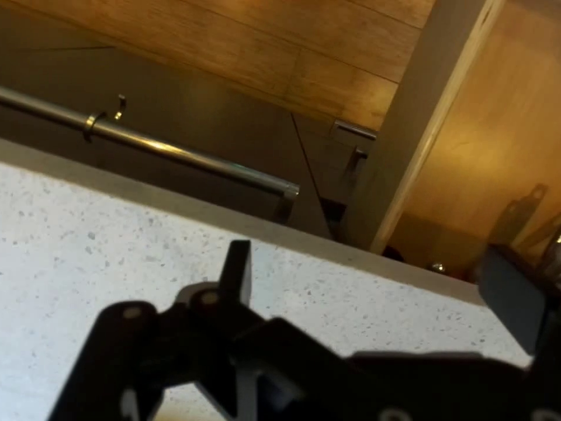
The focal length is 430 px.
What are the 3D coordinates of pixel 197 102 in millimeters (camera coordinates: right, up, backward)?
(-133, 173, -689)

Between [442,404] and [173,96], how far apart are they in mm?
653

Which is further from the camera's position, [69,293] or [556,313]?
[69,293]

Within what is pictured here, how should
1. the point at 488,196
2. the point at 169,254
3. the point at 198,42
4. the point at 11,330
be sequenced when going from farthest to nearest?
the point at 198,42 → the point at 488,196 → the point at 11,330 → the point at 169,254

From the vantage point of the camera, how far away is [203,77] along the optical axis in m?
1.131

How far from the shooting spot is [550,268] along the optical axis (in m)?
0.405

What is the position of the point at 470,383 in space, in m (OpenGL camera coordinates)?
(0.039, -0.036, -0.088)

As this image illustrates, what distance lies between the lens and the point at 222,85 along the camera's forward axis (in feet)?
3.742

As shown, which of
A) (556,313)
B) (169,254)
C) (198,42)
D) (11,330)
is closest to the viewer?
(556,313)

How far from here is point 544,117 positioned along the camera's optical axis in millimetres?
402

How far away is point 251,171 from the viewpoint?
0.326 metres

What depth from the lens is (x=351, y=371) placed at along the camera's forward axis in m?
0.081

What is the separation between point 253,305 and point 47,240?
5.29 inches

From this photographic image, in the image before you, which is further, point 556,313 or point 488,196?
point 488,196

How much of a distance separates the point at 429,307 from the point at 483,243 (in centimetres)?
19.3

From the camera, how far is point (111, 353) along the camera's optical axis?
93mm

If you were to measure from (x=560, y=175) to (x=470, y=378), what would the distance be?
417 mm

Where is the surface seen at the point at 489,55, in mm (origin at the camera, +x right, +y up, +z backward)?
(186, 138, -381)

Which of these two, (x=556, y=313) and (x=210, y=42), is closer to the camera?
(x=556, y=313)

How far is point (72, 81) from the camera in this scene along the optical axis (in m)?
0.516

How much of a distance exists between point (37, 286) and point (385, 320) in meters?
0.232

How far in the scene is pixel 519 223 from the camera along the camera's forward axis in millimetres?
442

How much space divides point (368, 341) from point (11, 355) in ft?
0.817
